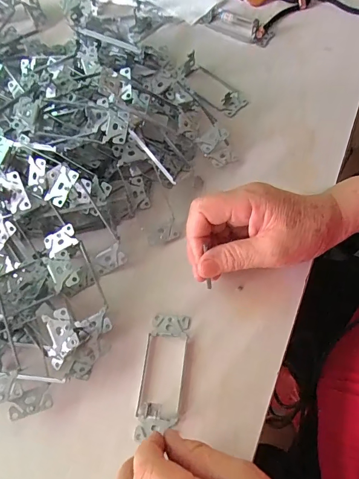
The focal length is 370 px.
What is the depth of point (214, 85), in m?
0.42
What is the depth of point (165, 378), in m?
0.31
